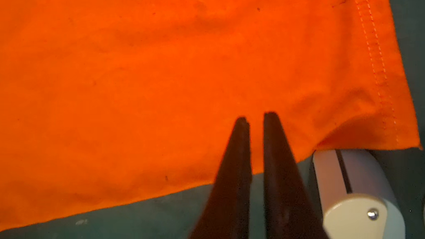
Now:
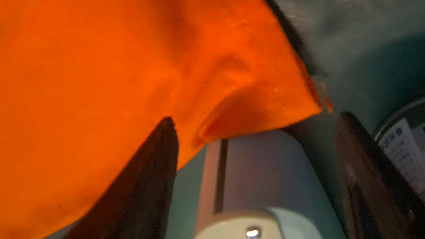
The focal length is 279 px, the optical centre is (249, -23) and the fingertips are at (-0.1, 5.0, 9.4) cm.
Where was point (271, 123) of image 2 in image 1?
[383, 144]
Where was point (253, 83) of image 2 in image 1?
[373, 113]
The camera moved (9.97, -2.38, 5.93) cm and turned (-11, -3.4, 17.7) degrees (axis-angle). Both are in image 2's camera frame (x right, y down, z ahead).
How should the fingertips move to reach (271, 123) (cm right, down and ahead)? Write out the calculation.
Same point in image 1: (383, 144)
Lens distortion: small
With the camera's turn undone = (383, 144) rotated by (11, 3.4, -17.7) degrees = (428, 36)
Disparity in x = 428 − 271 = 157 px
Pixels from centre = 428 − 249 = 179 px
Depth = (focal length × move right − pixels from centre × move ahead) ÷ disparity = (279 × 9.97 − 179 × 5.93) ÷ 157 = (2781.63 − 1061.47) ÷ 157 = 1720.16 ÷ 157 = 11.0 cm
Right of the camera ≈ 0.9 cm
Down from the camera ≈ 5.4 cm
From the fingertips = (right, down, depth) − fingertips = (0.9, 5.4, 11.0) − (-0.1, 5.0, 9.4) = (1.0, 0.4, 1.6) cm
Is that point where the fingertips would close? maybe
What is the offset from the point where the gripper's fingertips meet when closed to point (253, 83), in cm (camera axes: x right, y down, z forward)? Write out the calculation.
Same point in image 1: (373, 113)
Lens distortion: small
With the camera's turn undone = (373, 113) rotated by (11, 3.4, -17.7) degrees = (412, 11)
Disparity in x = 412 − 253 = 159 px
Pixels from centre = 412 − 249 = 163 px
Depth = (focal length × move right − pixels from centre × move ahead) ÷ disparity = (279 × 9.97 − 163 × 5.93) ÷ 159 = (2781.63 − 966.59) ÷ 159 = 1815.04 ÷ 159 = 11.4 cm
Right of the camera ≈ 0.2 cm
Down from the camera ≈ 4.1 cm
From the fingertips = (right, down, depth) − fingertips = (0.2, 4.1, 11.4) − (-0.1, 5.0, 9.4) = (0.3, -0.9, 2.0) cm
Is that point where the fingertips would close? no
